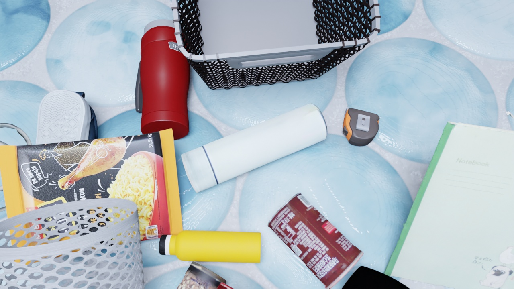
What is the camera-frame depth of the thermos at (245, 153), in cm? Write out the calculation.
Opposite edges: (186, 174), (324, 119)
Physical size across the view: about 23.6 cm
Size in the image = sqrt((324 - 186)^2 + (174 - 119)^2) = 149 px
Focal length: about 370 px
Distance from the camera = focal length * physical size / size in the image = 370 * 23.6 / 149 = 58.6 cm
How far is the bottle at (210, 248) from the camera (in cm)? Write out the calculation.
Opposite edges: (159, 244), (260, 247)
Physical size across the view: about 14.7 cm
Size in the image = sqrt((260 - 159)^2 + (247 - 244)^2) = 101 px
Distance from the camera = focal length * physical size / size in the image = 370 * 14.7 / 101 = 53.9 cm
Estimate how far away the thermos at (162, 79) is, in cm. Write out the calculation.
Opposite edges: (163, 19), (162, 130)
Physical size across the view: about 19.1 cm
Size in the image = sqrt((163 - 162)^2 + (130 - 19)^2) = 111 px
Distance from the camera = focal length * physical size / size in the image = 370 * 19.1 / 111 = 63.7 cm
